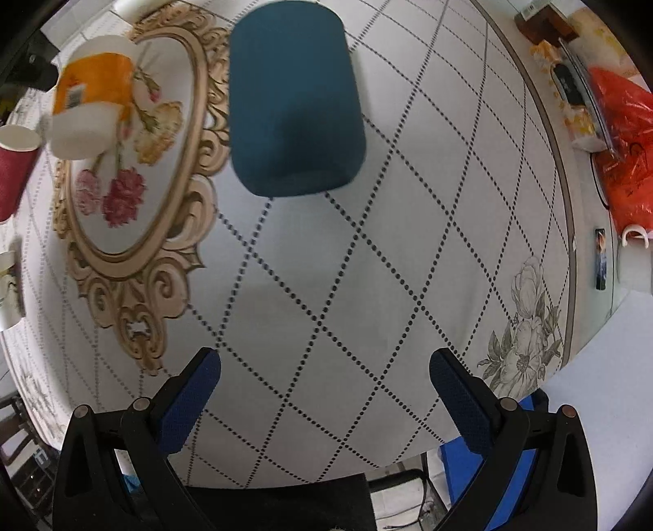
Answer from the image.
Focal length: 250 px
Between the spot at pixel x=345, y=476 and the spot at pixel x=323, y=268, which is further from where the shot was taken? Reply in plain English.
It would be the spot at pixel x=345, y=476.
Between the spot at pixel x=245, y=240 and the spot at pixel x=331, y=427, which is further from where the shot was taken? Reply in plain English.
It would be the spot at pixel x=331, y=427.
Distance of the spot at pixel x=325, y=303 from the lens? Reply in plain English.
Its depth is about 150 mm.
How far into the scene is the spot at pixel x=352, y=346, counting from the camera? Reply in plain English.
That's 156 mm.
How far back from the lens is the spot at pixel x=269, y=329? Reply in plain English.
It's roughly 148 mm from the lens.
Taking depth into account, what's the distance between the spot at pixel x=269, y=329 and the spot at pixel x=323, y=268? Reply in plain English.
About 49 mm, straight-line.
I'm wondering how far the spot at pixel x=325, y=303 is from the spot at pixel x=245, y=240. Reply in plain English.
Roughly 61 mm in a straight line.
